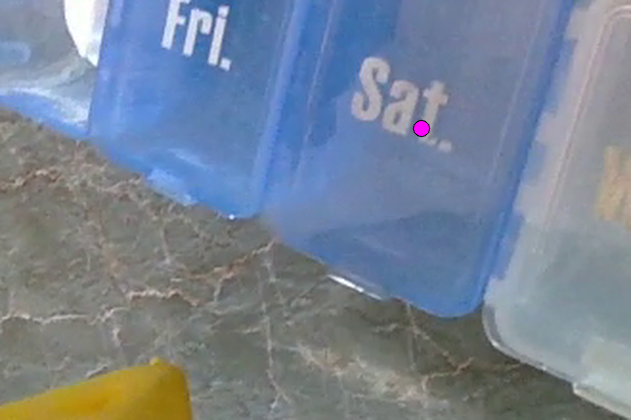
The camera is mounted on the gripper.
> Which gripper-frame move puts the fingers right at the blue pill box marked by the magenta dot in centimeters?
0.1 centimeters to the left / 3.5 centimeters up / 0.6 centimeters forward
